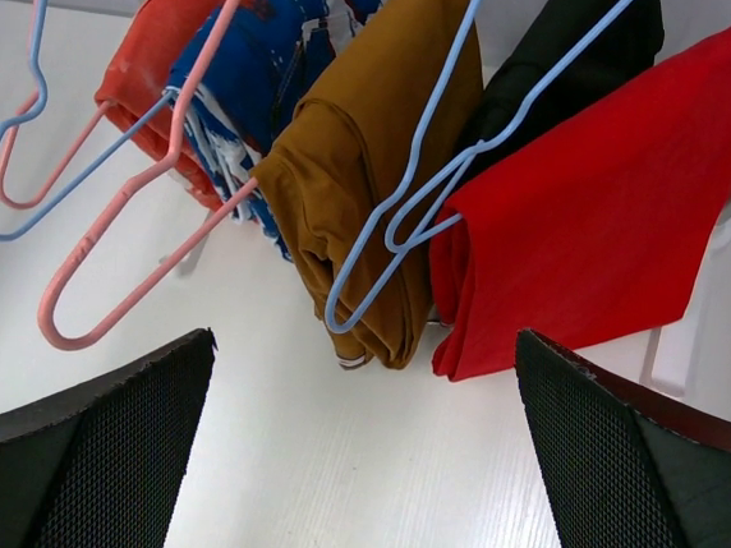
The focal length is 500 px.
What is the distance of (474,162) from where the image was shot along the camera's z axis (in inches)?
10.78

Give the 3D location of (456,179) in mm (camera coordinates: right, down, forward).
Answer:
(48, -49, 259)

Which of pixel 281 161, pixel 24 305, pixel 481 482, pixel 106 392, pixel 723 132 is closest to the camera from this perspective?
pixel 106 392

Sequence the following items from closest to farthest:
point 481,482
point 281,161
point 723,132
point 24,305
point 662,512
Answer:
point 662,512 → point 281,161 → point 723,132 → point 481,482 → point 24,305

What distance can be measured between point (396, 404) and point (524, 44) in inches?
13.22

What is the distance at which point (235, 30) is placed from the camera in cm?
34.3

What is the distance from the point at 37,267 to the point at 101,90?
14.40 inches

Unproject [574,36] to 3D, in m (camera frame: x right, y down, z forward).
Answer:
(0.133, -0.151, 0.312)

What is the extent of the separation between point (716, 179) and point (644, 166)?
0.286 ft

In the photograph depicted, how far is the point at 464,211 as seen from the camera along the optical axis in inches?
9.53

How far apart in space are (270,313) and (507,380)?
0.256 meters

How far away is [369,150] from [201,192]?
0.290 m

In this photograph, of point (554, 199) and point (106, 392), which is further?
point (554, 199)

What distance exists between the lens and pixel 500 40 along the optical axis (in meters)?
0.599

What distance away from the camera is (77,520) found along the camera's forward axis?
0.269 feet

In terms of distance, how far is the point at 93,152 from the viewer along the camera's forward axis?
0.660 metres

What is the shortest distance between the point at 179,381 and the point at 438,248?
0.214 metres

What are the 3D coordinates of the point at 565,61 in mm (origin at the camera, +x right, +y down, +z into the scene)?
(120, -127, 295)

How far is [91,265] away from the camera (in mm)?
601

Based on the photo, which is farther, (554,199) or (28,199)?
(28,199)

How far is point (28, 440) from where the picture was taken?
7.2 centimetres

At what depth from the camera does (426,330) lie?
511 mm

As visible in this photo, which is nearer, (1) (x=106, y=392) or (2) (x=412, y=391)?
(1) (x=106, y=392)
